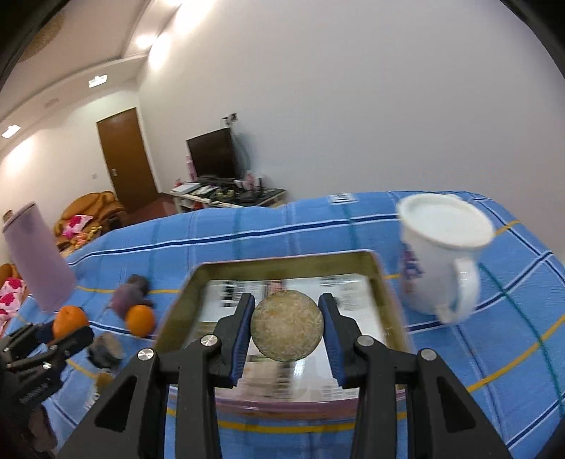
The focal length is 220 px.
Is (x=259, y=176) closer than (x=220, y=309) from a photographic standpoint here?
No

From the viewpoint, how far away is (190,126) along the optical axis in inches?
80.84

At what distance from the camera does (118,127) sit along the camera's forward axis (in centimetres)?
281.6

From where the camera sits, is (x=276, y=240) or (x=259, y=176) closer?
(x=276, y=240)

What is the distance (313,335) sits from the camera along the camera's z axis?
97 mm

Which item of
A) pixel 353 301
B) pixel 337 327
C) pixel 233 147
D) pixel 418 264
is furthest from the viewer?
pixel 233 147

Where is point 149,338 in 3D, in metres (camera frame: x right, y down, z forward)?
(-0.160, 0.113, 0.203)

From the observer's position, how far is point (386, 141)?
3.062ft

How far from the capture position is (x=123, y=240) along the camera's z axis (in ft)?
1.10

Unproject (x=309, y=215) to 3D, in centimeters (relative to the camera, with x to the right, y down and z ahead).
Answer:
(3.2, -3.7, 28.4)

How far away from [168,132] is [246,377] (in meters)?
3.32

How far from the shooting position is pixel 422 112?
717 millimetres

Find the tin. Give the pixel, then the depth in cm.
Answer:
[282,263], 23.4 cm

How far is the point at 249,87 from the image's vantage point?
50.63 inches

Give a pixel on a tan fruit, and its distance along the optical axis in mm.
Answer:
[287,324], 97 mm

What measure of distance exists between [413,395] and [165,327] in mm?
192

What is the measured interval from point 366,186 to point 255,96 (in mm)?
1021

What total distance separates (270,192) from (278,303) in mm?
1549

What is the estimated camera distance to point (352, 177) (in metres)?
1.18
